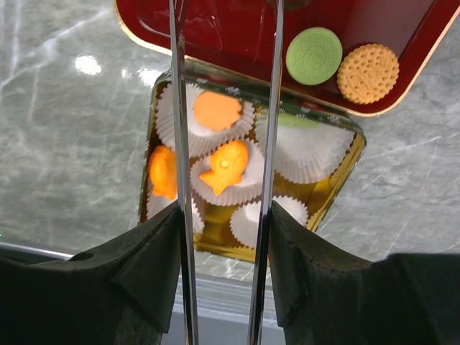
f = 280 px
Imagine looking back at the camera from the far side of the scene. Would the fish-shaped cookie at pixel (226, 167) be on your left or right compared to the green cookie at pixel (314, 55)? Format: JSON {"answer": "right"}
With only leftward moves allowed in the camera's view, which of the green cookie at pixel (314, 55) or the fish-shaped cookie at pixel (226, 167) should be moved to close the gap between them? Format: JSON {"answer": "the green cookie"}
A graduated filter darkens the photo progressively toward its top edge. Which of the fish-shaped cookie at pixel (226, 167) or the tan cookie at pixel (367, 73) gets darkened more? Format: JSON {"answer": "the tan cookie"}
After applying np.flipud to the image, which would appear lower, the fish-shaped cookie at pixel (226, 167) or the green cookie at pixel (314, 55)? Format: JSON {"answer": "the green cookie"}
